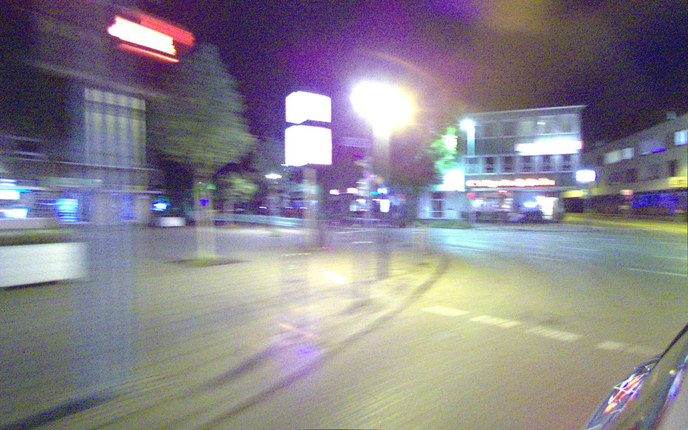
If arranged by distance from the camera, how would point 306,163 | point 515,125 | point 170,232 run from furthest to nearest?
point 515,125 → point 170,232 → point 306,163

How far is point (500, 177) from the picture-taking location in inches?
1303

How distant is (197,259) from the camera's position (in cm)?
915

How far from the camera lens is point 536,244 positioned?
48.5 feet

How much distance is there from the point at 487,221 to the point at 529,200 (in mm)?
5329

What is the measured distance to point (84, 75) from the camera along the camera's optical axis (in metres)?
2.55

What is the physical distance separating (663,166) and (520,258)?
162ft

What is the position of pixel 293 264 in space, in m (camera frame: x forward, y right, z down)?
(8.56, -1.11, 1.25)

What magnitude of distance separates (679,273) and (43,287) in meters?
13.5

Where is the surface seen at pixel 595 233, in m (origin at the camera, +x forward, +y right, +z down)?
(22.43, 16.14, 1.35)

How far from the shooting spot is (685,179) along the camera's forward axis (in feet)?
121

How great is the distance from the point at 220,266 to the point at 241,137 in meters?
3.28

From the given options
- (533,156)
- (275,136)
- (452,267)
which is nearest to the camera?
(452,267)

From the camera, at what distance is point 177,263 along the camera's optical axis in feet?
28.6

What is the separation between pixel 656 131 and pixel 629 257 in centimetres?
4419

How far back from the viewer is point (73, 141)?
20642 mm

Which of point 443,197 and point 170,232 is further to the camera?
point 443,197

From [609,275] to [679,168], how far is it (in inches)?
1726

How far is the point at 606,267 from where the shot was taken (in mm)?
9595

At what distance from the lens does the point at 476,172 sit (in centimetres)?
3388

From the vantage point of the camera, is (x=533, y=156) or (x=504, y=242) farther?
(x=533, y=156)

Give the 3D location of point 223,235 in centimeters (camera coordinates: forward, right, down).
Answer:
(1798, -585, 118)
